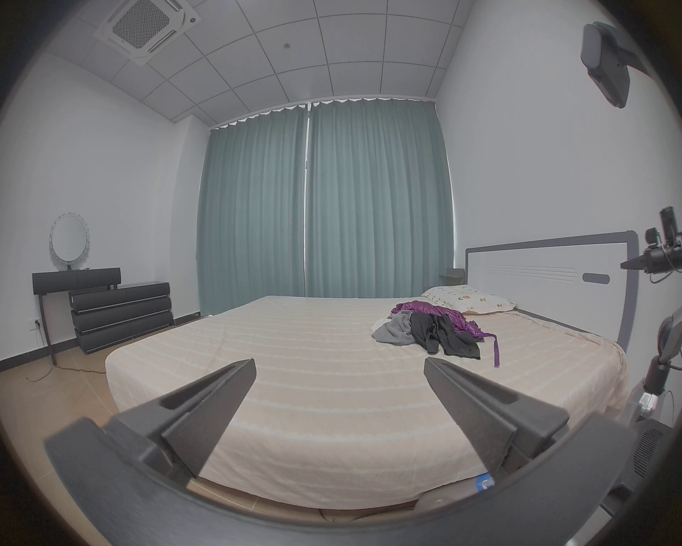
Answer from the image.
Need depth of point column 410, row 350 from the camera.
Answer:
0.63 meters
is point column 467, row 226 further away than 4 meters from cam
Answer:
no
depth of point column 343, row 251
Answer:
2.01 meters
If I'm looking through this camera, how far away is point column 294, row 132?
Answer:
1.97 meters
Of the two, point column 351, row 325 and point column 331, row 358, which one is farther back?
Answer:
point column 351, row 325
Distance of point column 246, row 153 from camera < 4.4 meters?
Answer:
yes
What is the true 3D distance from point column 467, row 226 to point column 351, row 325?
Answer:
1.54 meters
